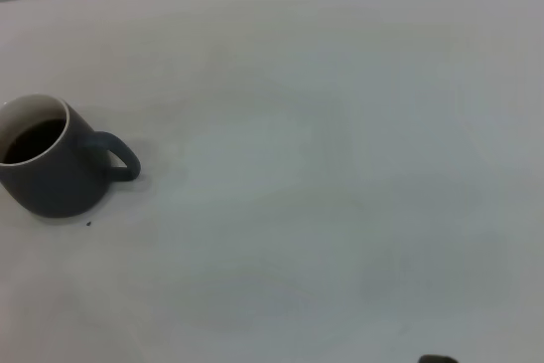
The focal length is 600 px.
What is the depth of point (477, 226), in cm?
53.1
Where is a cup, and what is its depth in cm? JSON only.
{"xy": [50, 182], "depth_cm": 51.8}
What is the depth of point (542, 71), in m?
0.612
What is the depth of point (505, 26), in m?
0.646
